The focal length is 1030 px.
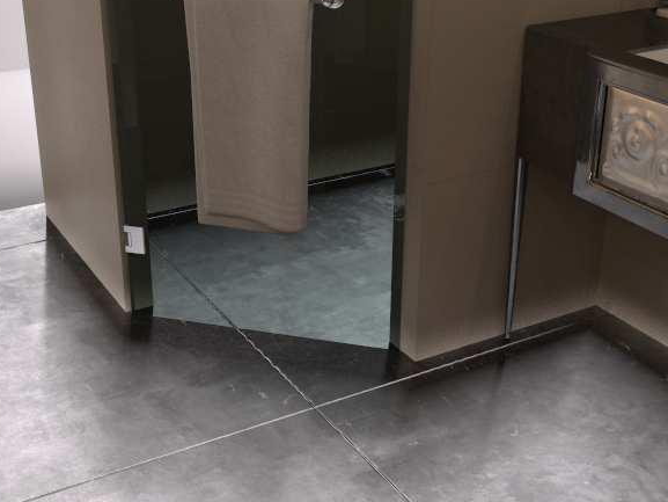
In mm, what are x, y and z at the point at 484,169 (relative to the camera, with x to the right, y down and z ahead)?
(376, -203, 2565)

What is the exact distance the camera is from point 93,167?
9.54 ft

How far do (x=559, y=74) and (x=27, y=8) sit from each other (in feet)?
5.68

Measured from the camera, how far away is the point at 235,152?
254 centimetres

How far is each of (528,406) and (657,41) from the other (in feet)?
2.98

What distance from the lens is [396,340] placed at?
4988 mm

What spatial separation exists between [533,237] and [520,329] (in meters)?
0.27

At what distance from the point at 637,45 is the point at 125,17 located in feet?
11.7

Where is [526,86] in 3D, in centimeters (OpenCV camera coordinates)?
(47, -40, 249)

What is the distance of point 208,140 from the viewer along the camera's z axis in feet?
8.34

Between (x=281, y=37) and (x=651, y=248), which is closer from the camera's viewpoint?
(x=281, y=37)

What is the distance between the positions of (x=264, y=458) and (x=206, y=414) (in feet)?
0.74

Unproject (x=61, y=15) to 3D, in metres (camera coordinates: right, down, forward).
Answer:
(-0.77, -0.66, 2.87)

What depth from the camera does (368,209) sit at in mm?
5410

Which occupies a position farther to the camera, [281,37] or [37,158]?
[37,158]

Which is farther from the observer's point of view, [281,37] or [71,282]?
[71,282]

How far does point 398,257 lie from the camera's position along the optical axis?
4904 mm

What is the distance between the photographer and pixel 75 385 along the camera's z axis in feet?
8.45

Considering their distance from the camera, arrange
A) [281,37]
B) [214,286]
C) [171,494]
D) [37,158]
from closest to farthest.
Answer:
[171,494], [281,37], [37,158], [214,286]

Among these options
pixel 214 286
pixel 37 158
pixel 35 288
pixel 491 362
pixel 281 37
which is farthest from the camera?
pixel 214 286

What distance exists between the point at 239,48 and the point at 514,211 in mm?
819

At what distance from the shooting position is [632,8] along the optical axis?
2.62m

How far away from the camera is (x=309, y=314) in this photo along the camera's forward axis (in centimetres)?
523
